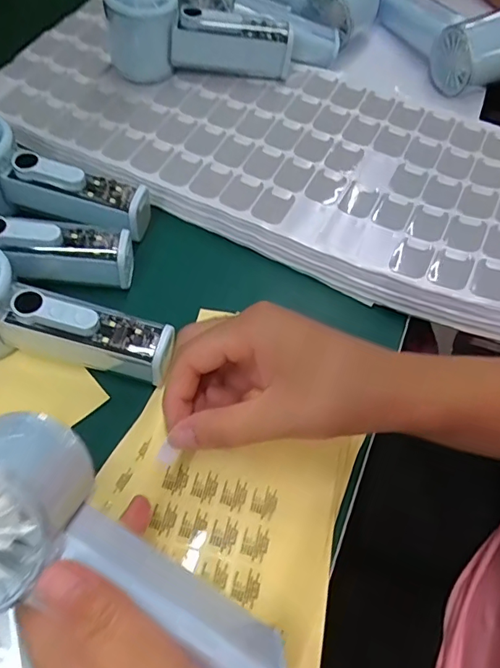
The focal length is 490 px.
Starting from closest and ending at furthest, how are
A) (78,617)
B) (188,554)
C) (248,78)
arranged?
1. (78,617)
2. (188,554)
3. (248,78)

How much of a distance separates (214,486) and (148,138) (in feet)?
0.915

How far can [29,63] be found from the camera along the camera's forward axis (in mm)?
440

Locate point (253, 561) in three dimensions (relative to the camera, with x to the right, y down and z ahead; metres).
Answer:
(0.002, 0.118, 0.252)

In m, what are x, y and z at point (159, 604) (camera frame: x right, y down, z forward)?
(-0.033, 0.097, 0.174)

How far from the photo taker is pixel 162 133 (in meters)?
0.405

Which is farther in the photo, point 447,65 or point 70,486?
point 447,65

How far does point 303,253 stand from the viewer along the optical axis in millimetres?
353

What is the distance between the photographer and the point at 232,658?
0.579 ft

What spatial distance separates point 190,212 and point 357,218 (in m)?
0.124

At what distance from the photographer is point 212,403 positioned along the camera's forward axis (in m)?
0.266

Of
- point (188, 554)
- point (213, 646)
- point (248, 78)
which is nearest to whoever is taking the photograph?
point (213, 646)

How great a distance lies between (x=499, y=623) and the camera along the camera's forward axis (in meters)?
0.312

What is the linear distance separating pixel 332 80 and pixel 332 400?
13.53 inches

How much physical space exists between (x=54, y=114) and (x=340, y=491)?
369 millimetres

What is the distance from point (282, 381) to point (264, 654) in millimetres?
109

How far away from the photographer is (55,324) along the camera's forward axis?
0.924 ft

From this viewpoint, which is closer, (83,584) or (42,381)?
(83,584)

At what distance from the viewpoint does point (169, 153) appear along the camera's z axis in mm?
394

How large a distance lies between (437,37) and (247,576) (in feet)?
1.589

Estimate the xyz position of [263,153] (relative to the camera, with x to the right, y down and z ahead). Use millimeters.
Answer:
(11, -143, 398)

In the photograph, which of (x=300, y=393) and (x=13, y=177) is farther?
(x=13, y=177)

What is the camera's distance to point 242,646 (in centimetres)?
18.0
